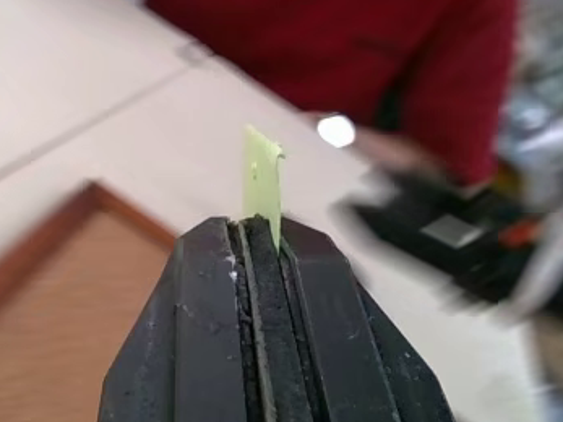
> which of the surface at (141, 245) and the green note at (263, 172) does the camera see from farther away
the surface at (141, 245)
> What distance separates the surface at (516, 8) from the camera in inches?
31.4 in
> What is the direct line distance between the surface at (33, 364) and the surface at (260, 192) in inches?
7.5 in
> Need depth of the surface at (124, 190) from the camera. (Unit: inches)
16.0 in
> Who is nearer to the camera, the surface at (33, 364) or the surface at (260, 192)?
the surface at (260, 192)
> How far is the surface at (446, 151) from me, looking through this camera in inches?
33.0 in
> Depth reading at the surface at (55, 296) in inches?
11.2 in
> Roughly how far is the surface at (516, 8) from the green note at (263, 172) in the actual scene in inches?
31.1 in
